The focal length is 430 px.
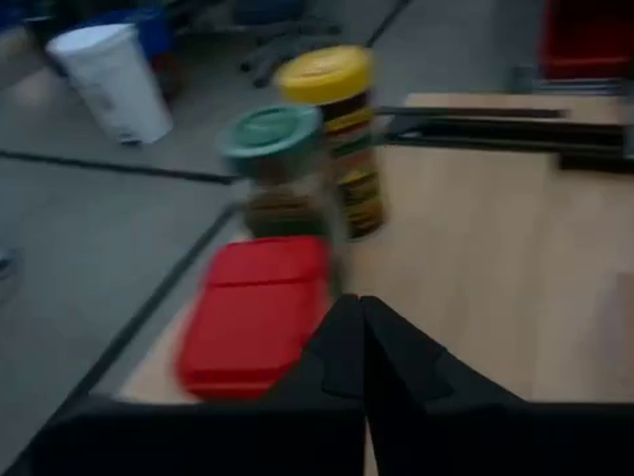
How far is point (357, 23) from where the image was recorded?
339.7 centimetres

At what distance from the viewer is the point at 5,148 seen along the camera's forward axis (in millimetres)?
2954

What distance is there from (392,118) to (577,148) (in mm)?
245

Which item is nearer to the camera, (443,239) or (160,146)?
(443,239)

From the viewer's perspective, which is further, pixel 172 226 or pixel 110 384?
pixel 172 226

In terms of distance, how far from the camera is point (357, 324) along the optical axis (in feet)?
0.280

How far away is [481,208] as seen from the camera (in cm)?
27.5

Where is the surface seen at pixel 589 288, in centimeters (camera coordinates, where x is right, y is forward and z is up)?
(24.8, 38.2, -4.6)

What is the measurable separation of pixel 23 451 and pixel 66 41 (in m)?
2.009

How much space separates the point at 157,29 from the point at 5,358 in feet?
6.999

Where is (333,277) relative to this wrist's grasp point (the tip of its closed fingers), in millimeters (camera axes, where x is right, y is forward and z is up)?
(-4, 103, 1)

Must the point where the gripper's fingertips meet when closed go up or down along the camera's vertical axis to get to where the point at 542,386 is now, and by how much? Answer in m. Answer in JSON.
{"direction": "down", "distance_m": 0.096}

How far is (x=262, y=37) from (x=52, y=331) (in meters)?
2.746

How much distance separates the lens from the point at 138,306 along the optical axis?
159.3cm

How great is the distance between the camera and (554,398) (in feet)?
1.044

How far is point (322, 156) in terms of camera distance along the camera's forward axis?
0.668 feet

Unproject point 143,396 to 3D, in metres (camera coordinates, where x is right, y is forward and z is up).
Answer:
(-0.089, 0.219, -0.081)

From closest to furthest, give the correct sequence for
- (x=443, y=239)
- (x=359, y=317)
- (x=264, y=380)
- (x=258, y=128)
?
(x=359, y=317) < (x=264, y=380) < (x=258, y=128) < (x=443, y=239)

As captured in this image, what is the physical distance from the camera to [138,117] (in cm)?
246.4

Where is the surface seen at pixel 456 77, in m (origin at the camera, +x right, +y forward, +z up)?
(0.800, 2.438, 0.921)

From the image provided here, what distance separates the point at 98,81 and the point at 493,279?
100.16 inches

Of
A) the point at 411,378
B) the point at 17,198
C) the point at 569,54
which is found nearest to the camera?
the point at 411,378

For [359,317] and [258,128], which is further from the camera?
[258,128]

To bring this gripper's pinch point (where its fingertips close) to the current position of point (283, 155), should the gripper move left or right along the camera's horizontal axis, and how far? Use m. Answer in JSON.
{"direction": "left", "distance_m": 0.026}

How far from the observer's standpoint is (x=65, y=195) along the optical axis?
7.595ft

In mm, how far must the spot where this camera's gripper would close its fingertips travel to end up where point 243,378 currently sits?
46

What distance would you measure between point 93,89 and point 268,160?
8.401 feet
